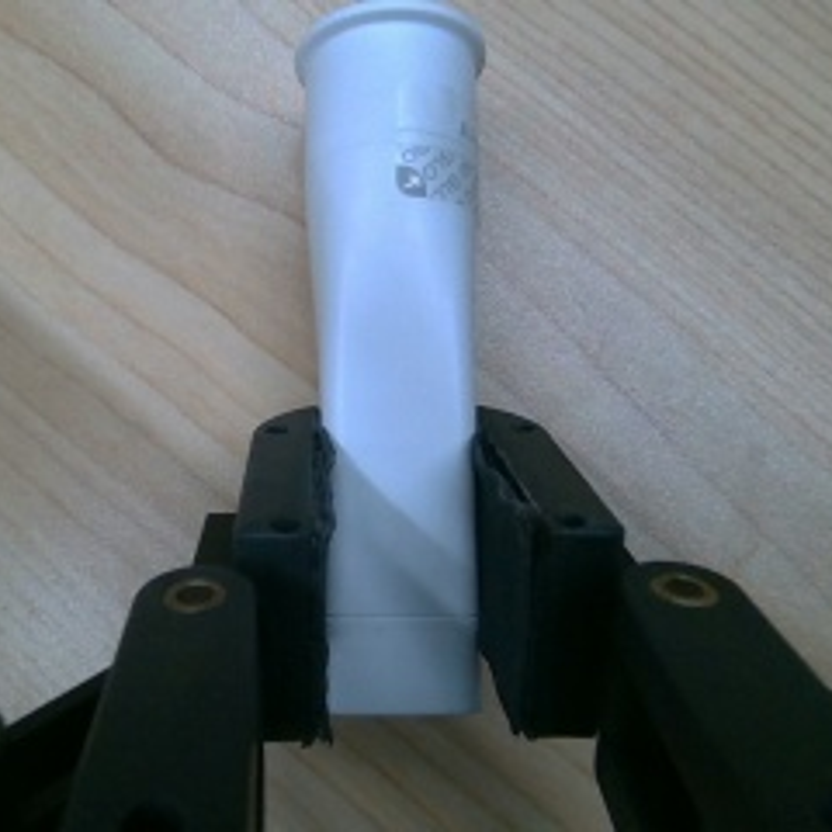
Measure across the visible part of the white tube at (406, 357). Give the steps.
Physical size ≈ 1.6 cm
Endpoints: (320, 357), (473, 357)
Apparent size = 473 − 320 = 153 px
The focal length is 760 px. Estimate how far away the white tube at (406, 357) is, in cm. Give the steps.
Depth = focal length × physical size ÷ apparent size = 760 × 1.6 ÷ 153 = 7.9 cm
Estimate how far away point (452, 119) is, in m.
0.081
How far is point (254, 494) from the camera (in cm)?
7.5
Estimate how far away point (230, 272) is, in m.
0.116
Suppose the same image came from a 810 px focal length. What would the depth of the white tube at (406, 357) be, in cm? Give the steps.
Depth = focal length × physical size ÷ apparent size = 810 × 1.6 ÷ 153 = 8.5 cm
